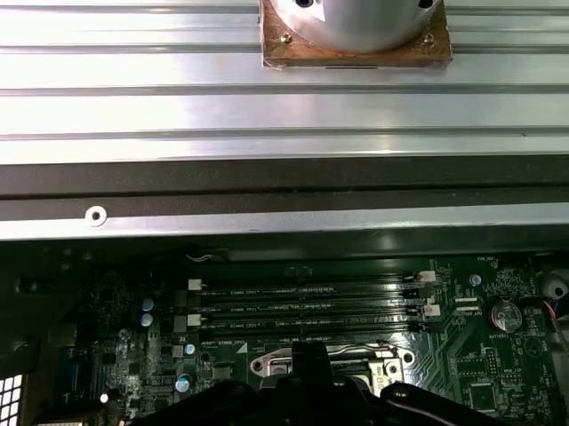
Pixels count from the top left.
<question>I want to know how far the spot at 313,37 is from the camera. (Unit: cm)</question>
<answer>About 28.0 cm</answer>
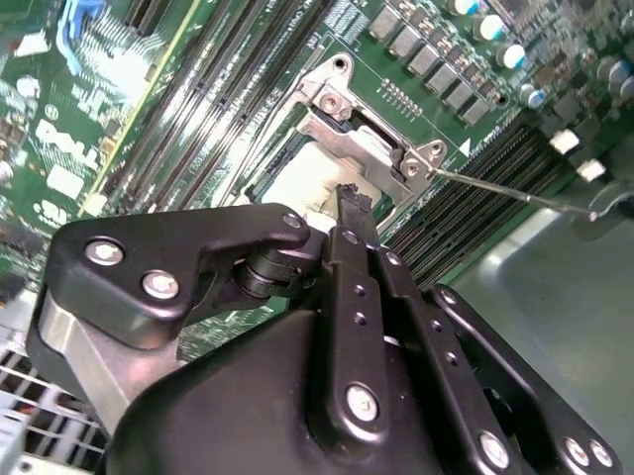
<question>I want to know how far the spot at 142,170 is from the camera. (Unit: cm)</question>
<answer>About 17.1 cm</answer>
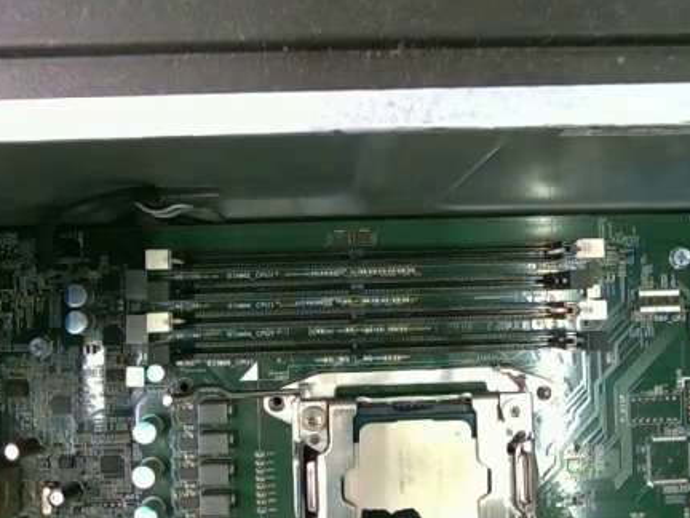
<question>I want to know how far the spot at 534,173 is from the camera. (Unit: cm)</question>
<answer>About 16.3 cm</answer>
